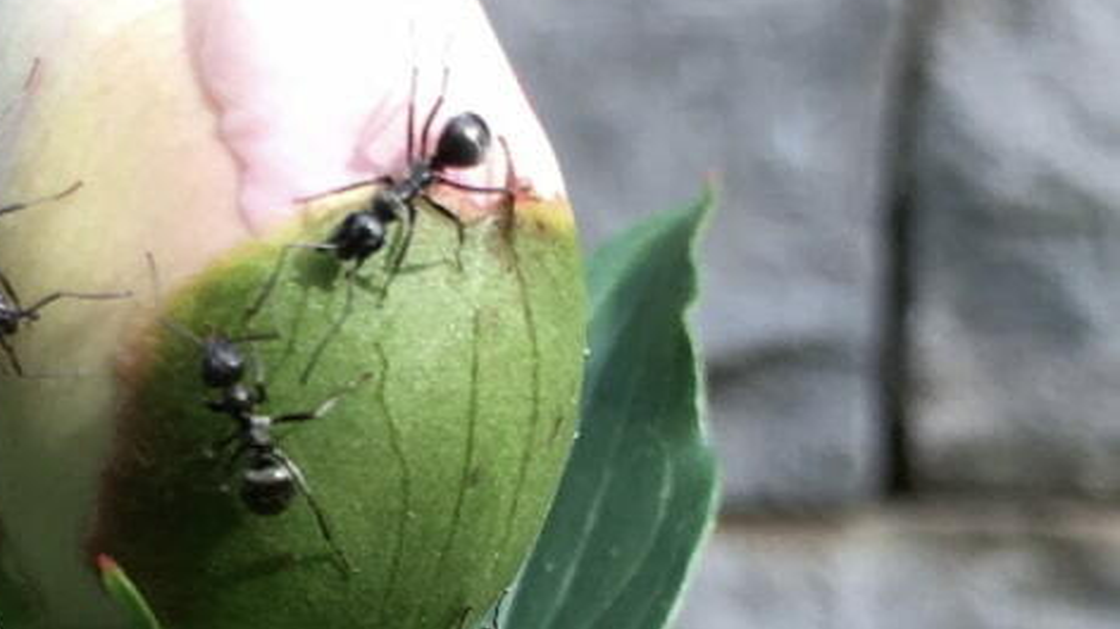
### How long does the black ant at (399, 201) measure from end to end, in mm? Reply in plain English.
Taking its longest dimension, the black ant at (399, 201) measures about 14 mm.

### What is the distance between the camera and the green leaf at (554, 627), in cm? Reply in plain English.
From where the picture was taken, the green leaf at (554, 627) is about 18.1 cm away.

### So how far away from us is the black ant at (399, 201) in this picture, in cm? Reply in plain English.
The range from the camera to the black ant at (399, 201) is 14.8 cm.

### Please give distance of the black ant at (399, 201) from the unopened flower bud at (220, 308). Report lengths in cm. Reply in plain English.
The distance from the black ant at (399, 201) to the unopened flower bud at (220, 308) is 1.0 cm.

